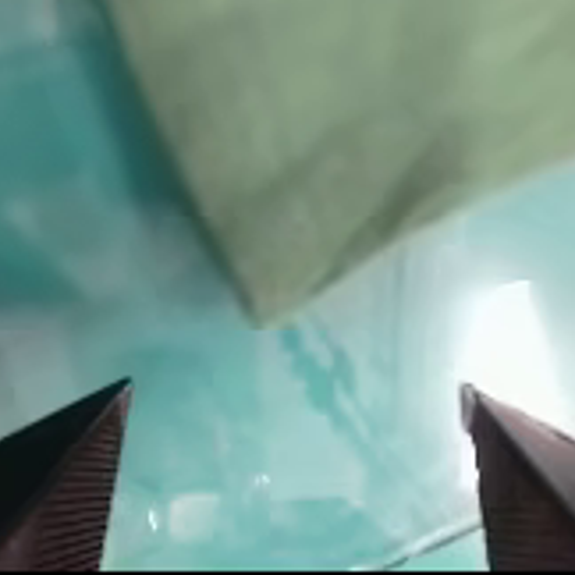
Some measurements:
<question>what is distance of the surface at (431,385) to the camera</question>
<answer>0.248 m.</answer>
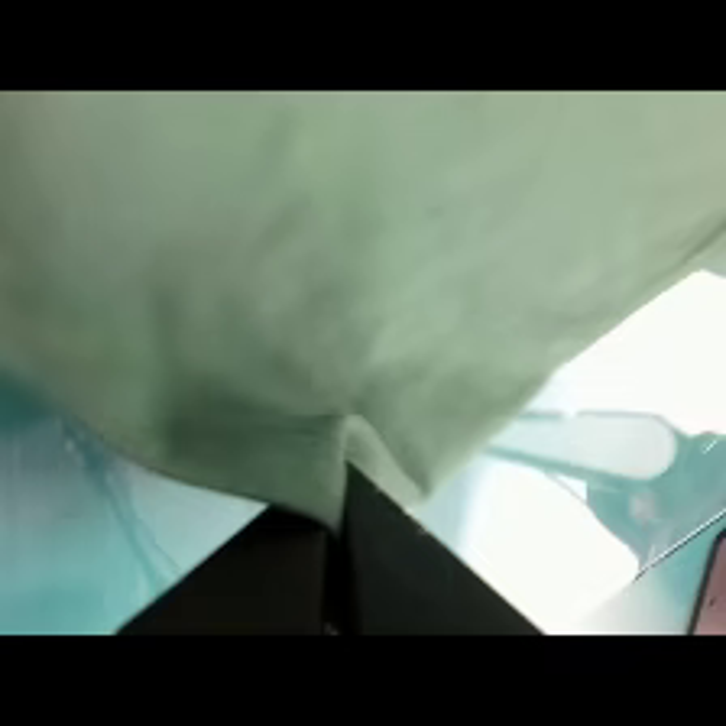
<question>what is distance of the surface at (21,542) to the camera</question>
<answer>0.182 m.</answer>
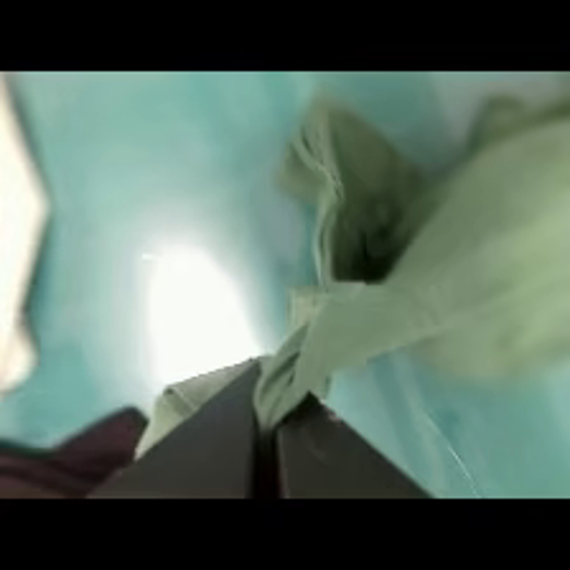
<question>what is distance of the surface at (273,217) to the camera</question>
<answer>0.511 m.</answer>
